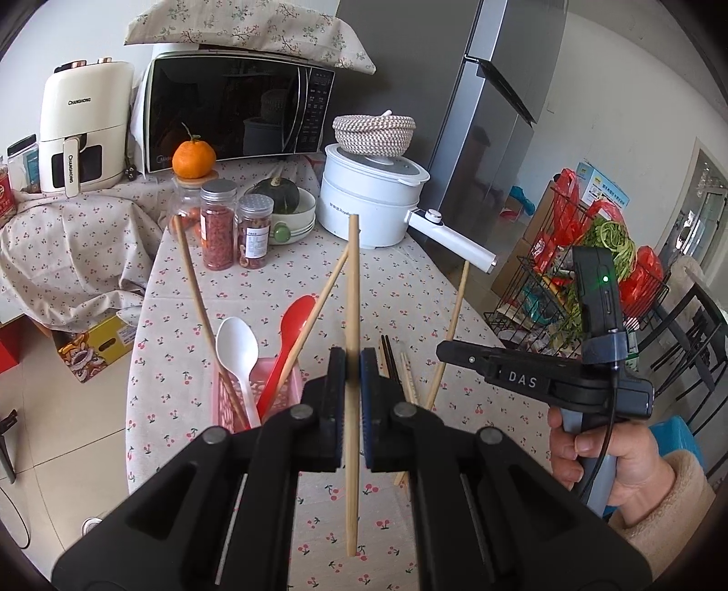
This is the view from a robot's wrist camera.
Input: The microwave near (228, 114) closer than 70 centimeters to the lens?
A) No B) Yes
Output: B
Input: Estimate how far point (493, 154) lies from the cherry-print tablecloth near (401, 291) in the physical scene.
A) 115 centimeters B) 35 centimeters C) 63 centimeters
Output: C
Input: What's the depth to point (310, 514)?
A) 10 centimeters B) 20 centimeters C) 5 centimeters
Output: B
